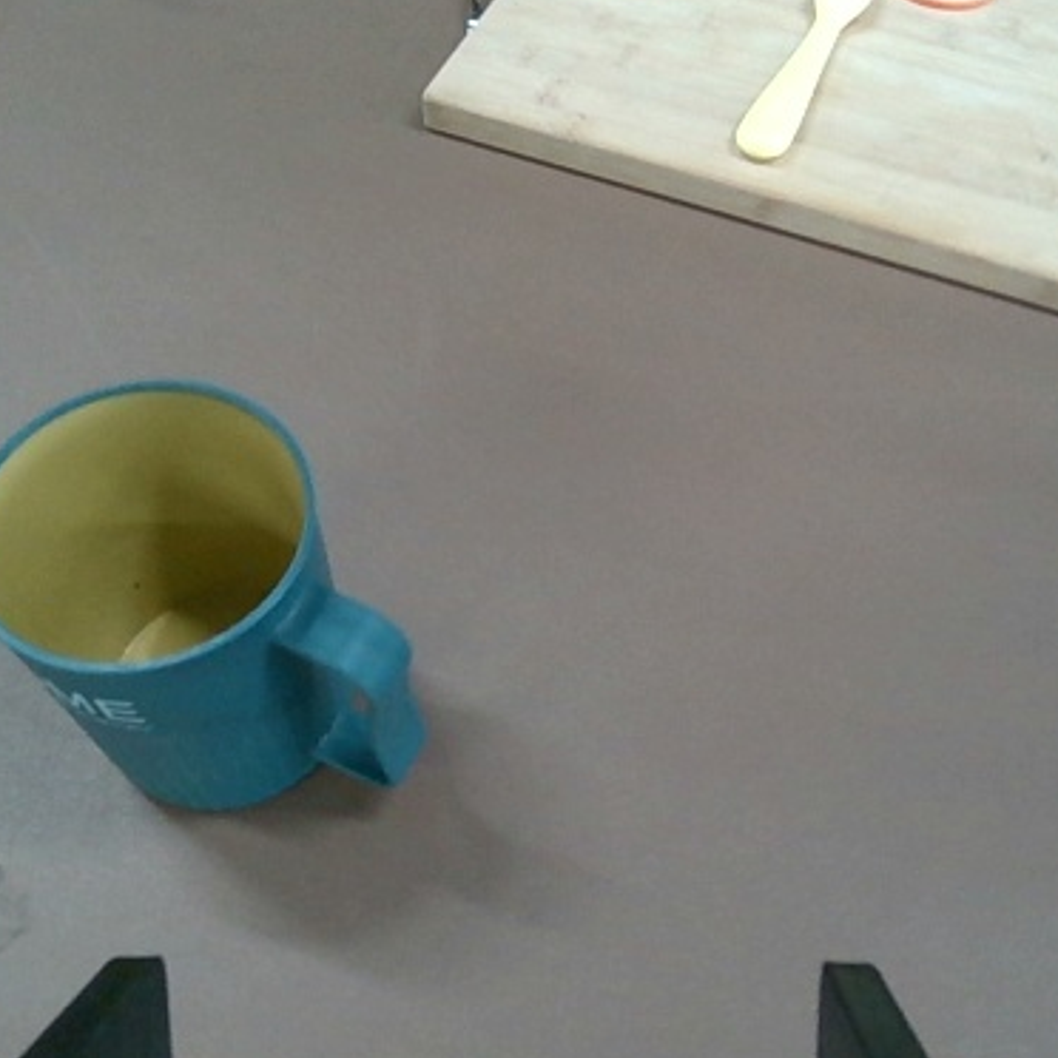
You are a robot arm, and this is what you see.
Would moving the cup a bit to the right, as the camera sees it, bring it sideways closer to the handle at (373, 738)? yes
For a person standing where the camera is and facing the same way, which hand, right or left, is farther from the cup? right
